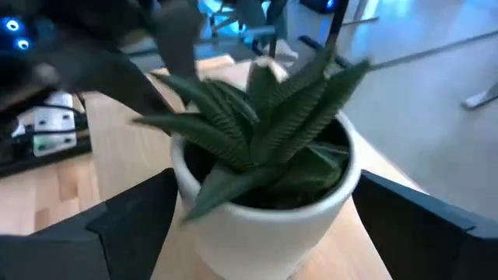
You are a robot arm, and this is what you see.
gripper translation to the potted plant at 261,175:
left 0.006 metres, up 0.015 metres, back 0.020 metres
